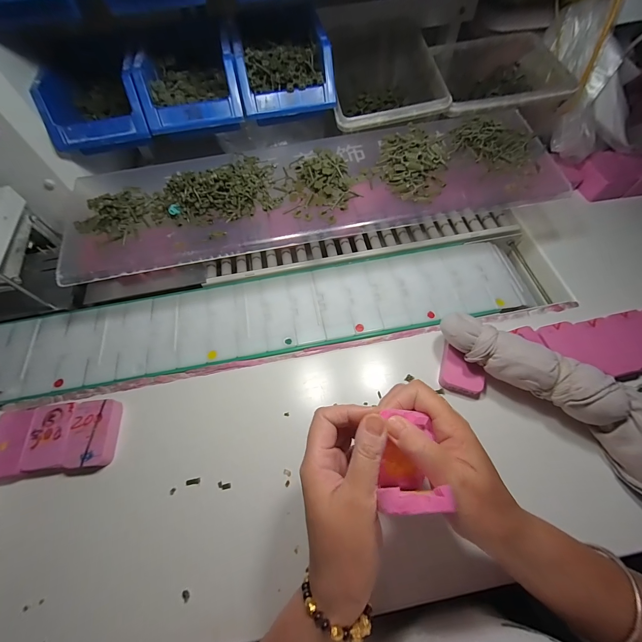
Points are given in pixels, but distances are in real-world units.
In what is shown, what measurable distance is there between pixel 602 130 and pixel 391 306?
45.1cm

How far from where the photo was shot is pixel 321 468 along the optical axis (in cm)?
21.1

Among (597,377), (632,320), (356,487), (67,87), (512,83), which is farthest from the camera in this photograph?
(512,83)

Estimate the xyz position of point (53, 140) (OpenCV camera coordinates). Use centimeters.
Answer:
(-34.7, -23.4, 38.9)

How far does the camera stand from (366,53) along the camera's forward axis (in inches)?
20.24

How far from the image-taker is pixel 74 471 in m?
0.321

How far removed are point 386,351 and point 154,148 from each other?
65.4cm

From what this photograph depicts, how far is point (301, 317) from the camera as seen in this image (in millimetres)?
402

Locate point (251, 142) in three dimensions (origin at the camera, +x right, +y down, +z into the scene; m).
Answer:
(-0.110, -0.282, 0.474)

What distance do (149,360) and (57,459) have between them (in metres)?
0.131

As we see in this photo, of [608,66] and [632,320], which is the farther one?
[608,66]

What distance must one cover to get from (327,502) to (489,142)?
1.458ft

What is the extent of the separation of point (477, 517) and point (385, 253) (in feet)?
1.124

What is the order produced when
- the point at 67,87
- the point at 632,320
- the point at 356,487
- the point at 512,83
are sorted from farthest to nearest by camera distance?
the point at 512,83 > the point at 67,87 > the point at 632,320 > the point at 356,487

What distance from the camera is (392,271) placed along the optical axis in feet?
1.415

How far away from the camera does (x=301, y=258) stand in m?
0.463

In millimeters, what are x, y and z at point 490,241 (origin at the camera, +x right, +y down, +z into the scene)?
(260, -122, 458)

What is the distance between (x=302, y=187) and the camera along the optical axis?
14.57 inches

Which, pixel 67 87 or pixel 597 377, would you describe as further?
pixel 67 87

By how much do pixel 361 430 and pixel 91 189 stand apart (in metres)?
0.486

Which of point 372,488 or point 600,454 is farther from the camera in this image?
point 600,454

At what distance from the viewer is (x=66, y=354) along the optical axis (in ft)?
1.289

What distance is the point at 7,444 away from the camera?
328 millimetres
